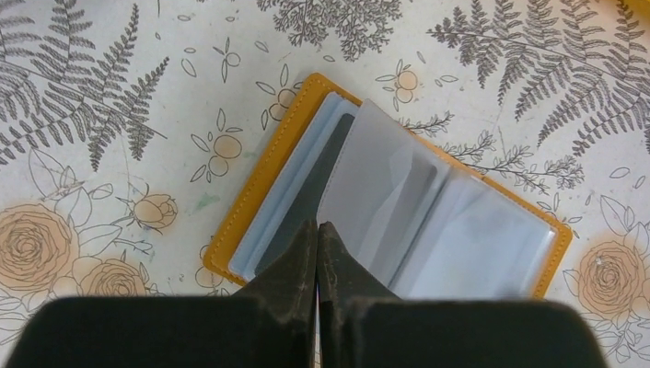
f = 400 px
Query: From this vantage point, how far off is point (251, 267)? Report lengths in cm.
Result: 18.5 cm.
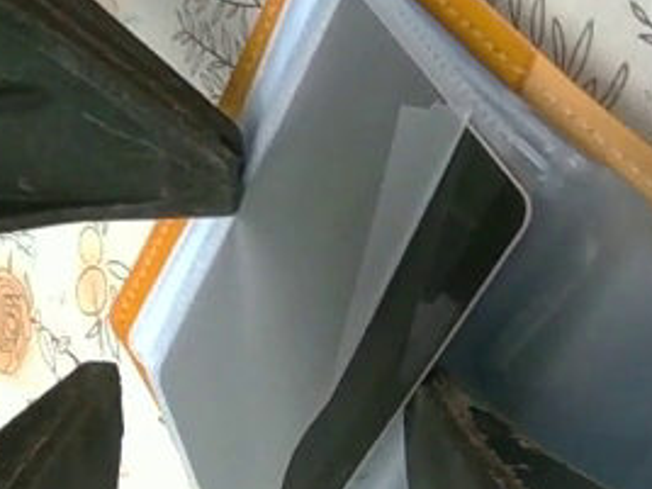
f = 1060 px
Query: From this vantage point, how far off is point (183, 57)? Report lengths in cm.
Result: 21.0 cm.
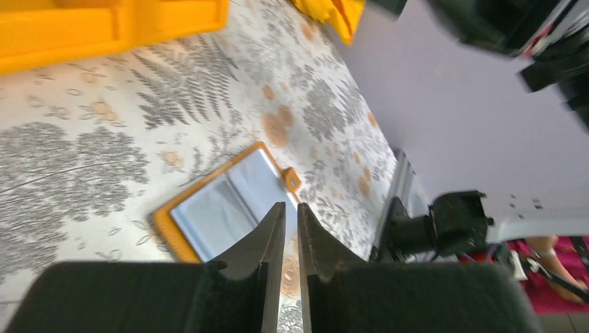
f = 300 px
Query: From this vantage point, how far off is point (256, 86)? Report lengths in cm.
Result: 37.3 cm.
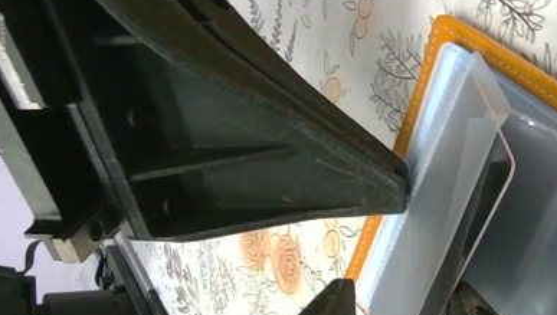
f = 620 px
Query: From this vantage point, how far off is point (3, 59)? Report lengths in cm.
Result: 17.0 cm.
